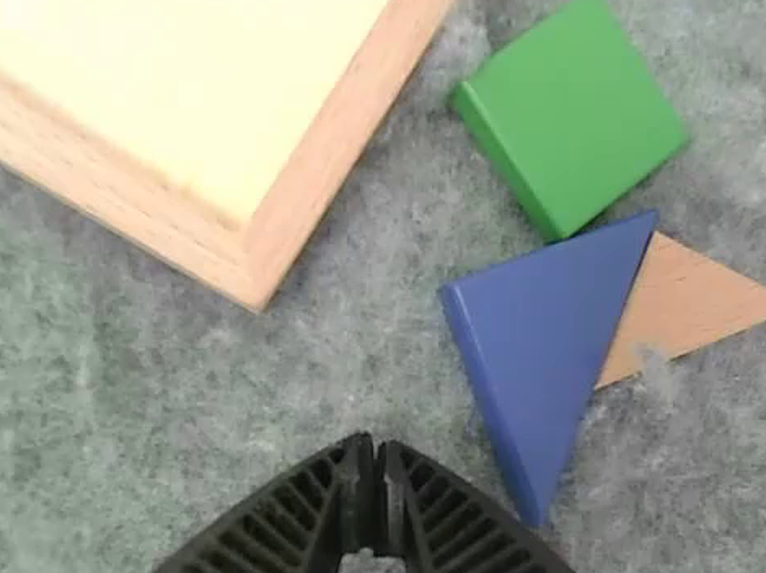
<question>how far away is the dark blue triangle at <541, 350> from the camera in this shot
I need it in inches.</question>
<answer>5.5 inches</answer>
<question>Please check if the green square at <567, 106>'s width goes beyond 3 inches.</question>
<answer>nope</answer>
<question>How far is the green square at <567, 106> from where the picture was taken in inches?</question>
<answer>5.6 inches</answer>
<question>Camera distance of the tan triangle at <698, 310> in inches?</question>
<answer>5.8 inches</answer>
